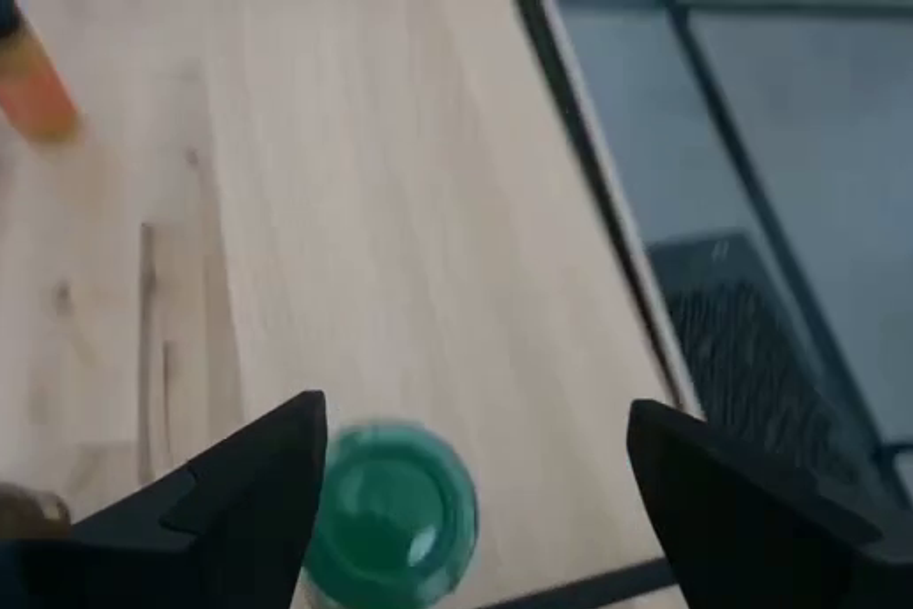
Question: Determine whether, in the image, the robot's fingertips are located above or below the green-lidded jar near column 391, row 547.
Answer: Above.

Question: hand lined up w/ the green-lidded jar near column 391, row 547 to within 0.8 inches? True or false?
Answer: False.

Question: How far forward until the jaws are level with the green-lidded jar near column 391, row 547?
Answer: 0.4 inches.

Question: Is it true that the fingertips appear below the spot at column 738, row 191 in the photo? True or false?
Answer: True.

